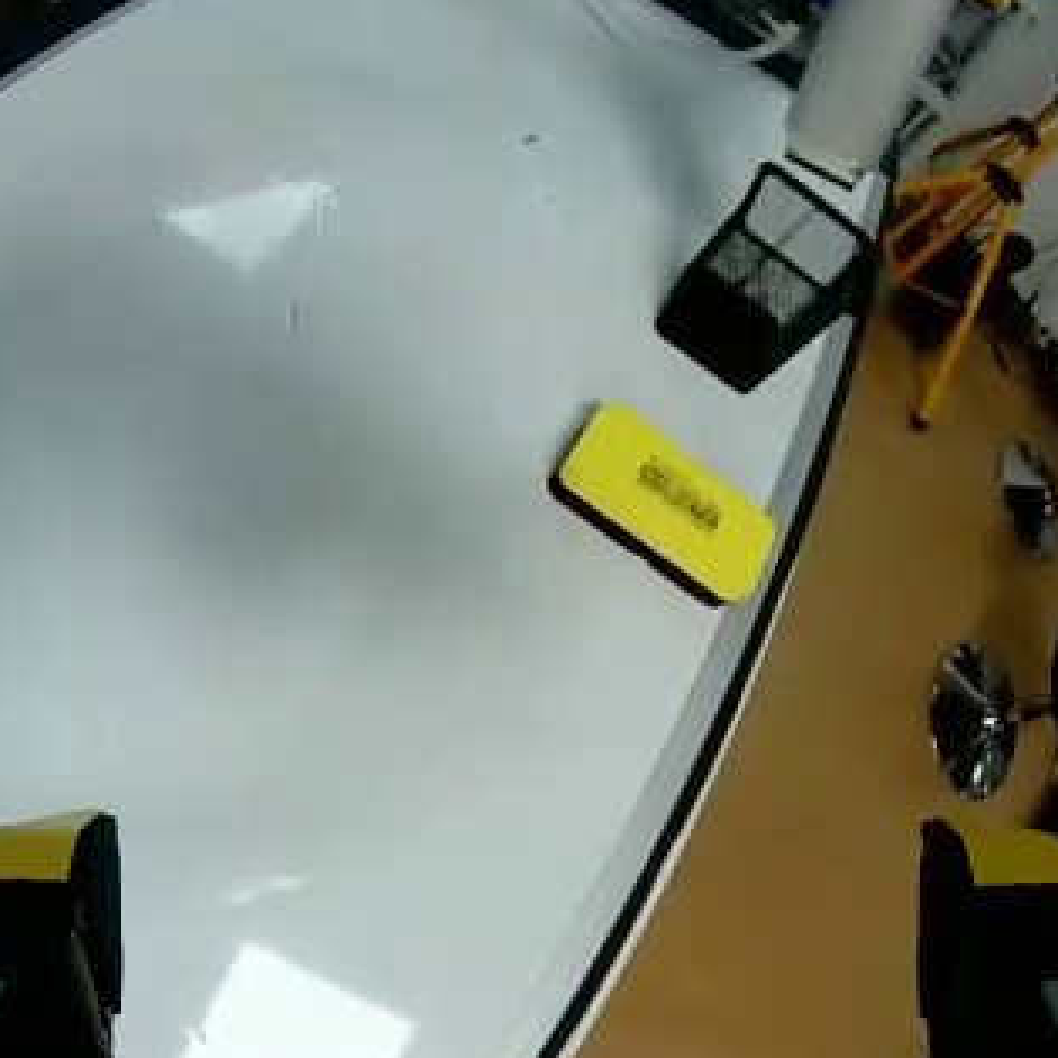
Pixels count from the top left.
Operator: Actual length of the eraser, please.
Robot: 113 millimetres
